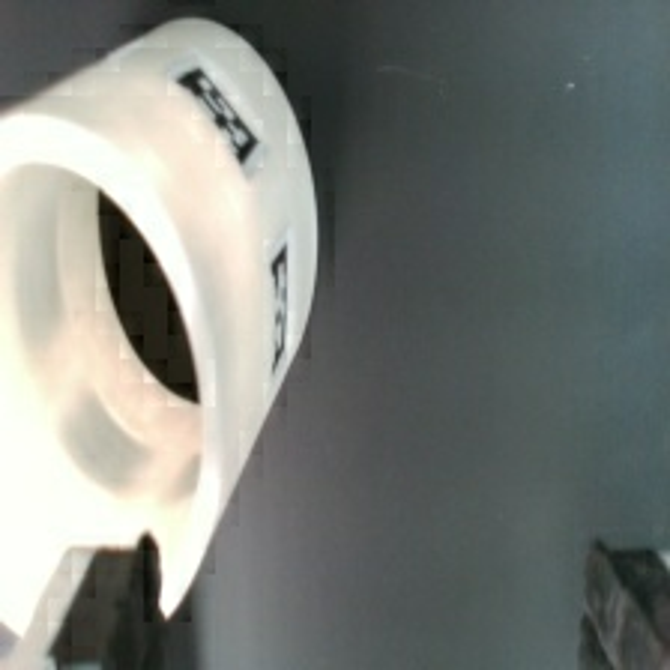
In terms of depth, which comes first from the camera: point column 255, row 183 or point column 650, row 539?

Point column 255, row 183.

Is point column 644, row 456 nearer to the point the photo was taken from than point column 112, row 160? Answer yes or no.

No.

Need depth of point column 46, row 563 from the camera. (Unit: inches)

4.9 inches.

Work out how far point column 644, row 456 is from point column 650, row 539. (Unit: inches)

0.9 inches.

